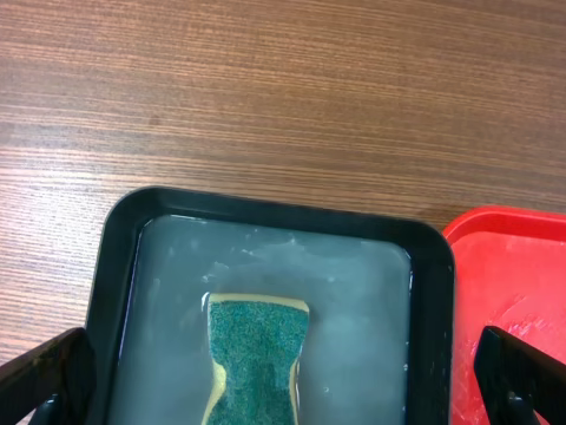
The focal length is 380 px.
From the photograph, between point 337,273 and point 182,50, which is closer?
point 337,273

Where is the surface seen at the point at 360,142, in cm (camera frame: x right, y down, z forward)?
(5.3, -4.8, 26.1)

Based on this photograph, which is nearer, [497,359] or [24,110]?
[497,359]

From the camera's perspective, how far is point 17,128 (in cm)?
24.3

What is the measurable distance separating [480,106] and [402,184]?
0.281ft

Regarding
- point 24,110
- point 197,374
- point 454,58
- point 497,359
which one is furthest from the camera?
point 454,58

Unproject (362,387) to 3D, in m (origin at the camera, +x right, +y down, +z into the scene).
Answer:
(0.048, 0.105, 0.228)

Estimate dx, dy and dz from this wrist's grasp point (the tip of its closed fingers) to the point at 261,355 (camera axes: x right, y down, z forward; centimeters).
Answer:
(-1.1, 4.1, 10.5)

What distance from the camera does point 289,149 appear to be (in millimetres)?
256

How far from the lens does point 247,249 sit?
23.8cm

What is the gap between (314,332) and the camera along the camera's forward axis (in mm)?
232

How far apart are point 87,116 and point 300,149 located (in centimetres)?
14.0

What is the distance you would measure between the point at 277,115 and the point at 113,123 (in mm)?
107

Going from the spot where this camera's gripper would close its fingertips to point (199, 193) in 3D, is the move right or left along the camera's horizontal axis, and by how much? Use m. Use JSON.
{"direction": "left", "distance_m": 0.043}

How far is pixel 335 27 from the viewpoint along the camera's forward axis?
10.84 inches

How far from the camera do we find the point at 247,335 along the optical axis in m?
0.201

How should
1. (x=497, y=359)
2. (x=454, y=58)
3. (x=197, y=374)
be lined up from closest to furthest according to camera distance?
1. (x=497, y=359)
2. (x=197, y=374)
3. (x=454, y=58)

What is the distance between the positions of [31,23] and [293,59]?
0.585 feet

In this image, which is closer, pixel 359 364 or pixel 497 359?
pixel 497 359

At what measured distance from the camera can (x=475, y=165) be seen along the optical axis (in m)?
0.265

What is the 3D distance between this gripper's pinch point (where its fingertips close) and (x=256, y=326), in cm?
11.1

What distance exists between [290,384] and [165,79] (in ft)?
0.676

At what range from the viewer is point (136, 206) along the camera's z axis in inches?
8.28

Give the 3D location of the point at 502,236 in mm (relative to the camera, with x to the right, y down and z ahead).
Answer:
(147, 16, 253)

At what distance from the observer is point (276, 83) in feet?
0.865

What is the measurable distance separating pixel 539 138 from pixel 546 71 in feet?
0.181

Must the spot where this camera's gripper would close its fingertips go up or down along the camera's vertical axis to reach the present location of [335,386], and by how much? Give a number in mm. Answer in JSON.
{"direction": "down", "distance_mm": 70}
